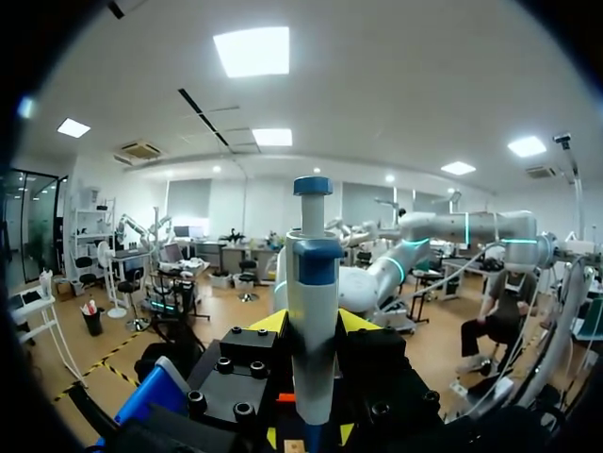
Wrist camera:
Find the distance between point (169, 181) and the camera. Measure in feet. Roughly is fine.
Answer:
~16 ft
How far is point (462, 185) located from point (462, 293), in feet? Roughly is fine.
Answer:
~9 ft
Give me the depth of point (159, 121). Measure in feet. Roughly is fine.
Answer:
~6 ft
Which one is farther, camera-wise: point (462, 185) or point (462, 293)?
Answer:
Point (462, 185)
